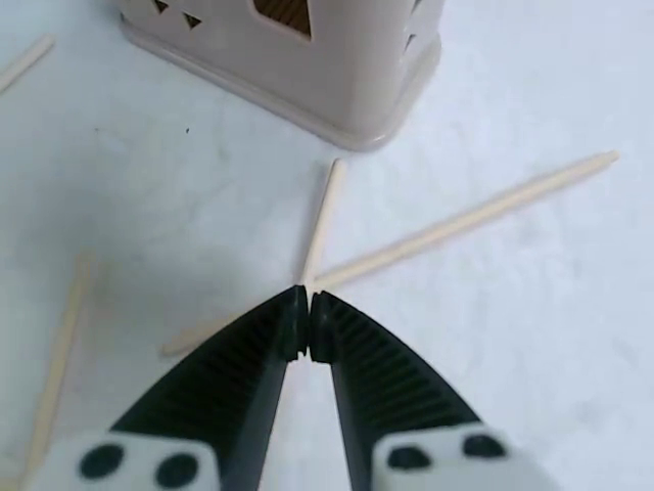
Q1. Estimate how far from the lens the spot at pixel 63,72 is. [cm] Digits only.
A1. 22.1

Q2. Estimate how far from the lens the spot at pixel 337,226 is. [cm] Digits only.
A2. 19.2

Q3. Estimate how far from the lens the basket @ 337,72 is. [cm] Digits only.
A3. 15.8

Q4. Estimate how far from the lens the loose chopsticks @ 465,220 is. [cm] Digits only.
A4. 18.8

Q5. Estimate how far from the lens the spot at pixel 110,203 is. [cm] Digits only.
A5. 20.0

